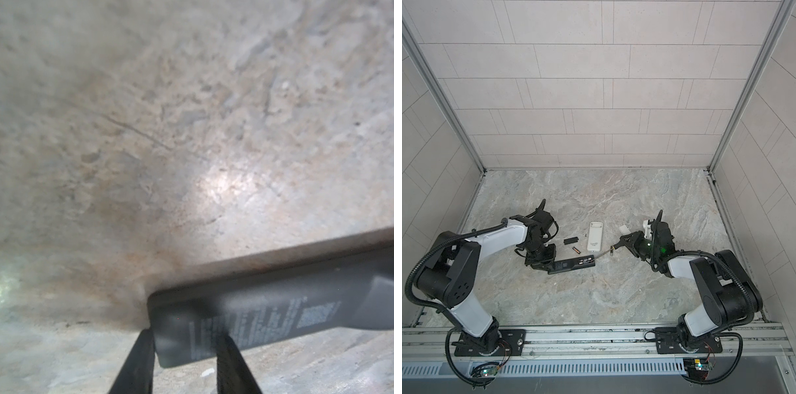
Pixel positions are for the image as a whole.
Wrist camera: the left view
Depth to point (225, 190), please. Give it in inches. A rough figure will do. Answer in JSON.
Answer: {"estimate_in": 3}
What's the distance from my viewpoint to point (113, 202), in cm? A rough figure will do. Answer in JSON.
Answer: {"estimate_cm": 6}
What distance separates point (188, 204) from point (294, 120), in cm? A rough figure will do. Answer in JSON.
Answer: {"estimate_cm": 3}
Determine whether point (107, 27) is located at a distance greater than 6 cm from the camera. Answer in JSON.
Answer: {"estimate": false}
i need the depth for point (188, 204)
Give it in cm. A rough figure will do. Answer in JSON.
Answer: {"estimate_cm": 7}
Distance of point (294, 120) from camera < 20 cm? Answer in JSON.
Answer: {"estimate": true}
